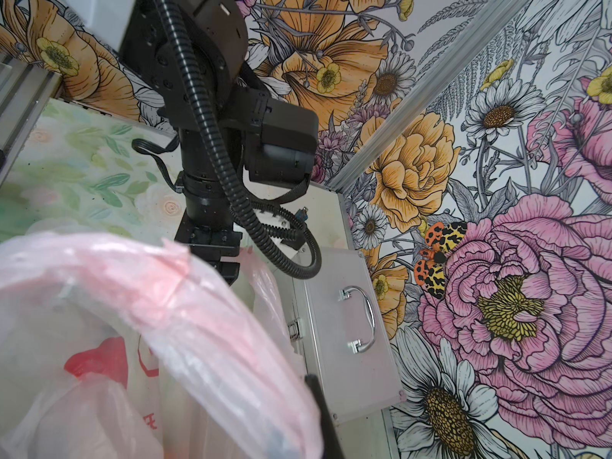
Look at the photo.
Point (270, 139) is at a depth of 223 millimetres.
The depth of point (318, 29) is 517 millimetres.
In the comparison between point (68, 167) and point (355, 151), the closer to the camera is point (68, 167).
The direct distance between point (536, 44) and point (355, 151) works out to 410 millimetres.
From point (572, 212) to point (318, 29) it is 520 millimetres.
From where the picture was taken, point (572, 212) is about 387 millimetres away.
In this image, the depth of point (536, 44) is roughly 462 millimetres.
